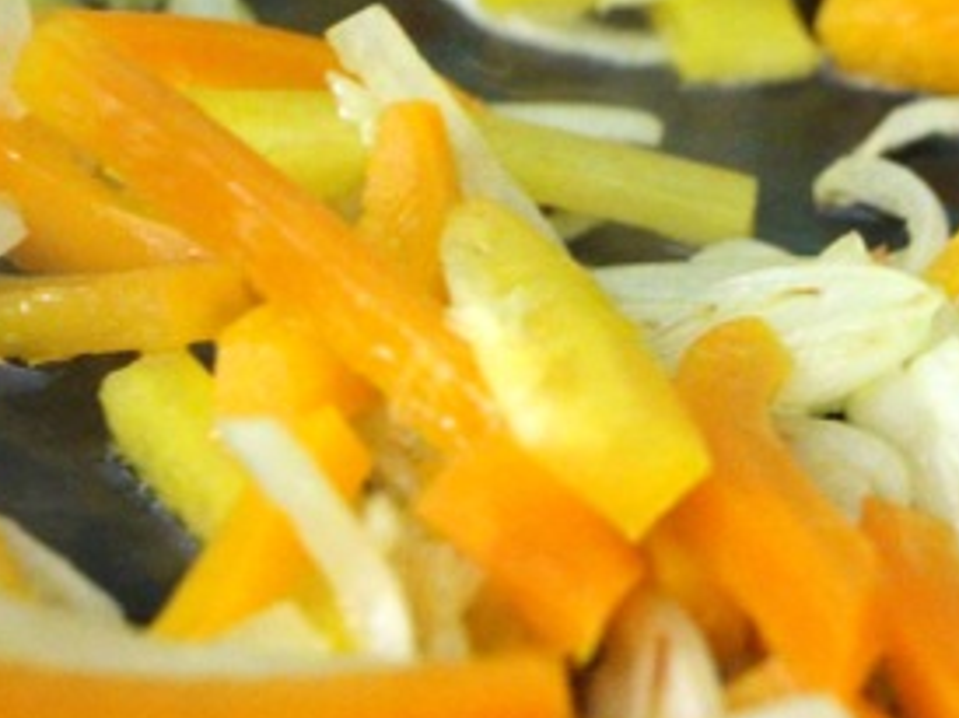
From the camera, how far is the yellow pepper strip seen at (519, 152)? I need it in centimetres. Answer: approx. 42.7 cm
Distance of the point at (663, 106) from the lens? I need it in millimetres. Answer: approx. 462 mm
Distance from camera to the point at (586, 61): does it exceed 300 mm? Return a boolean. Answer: true
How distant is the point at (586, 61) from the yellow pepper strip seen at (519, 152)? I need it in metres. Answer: approx. 0.044 m
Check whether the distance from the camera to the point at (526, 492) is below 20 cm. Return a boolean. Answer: false
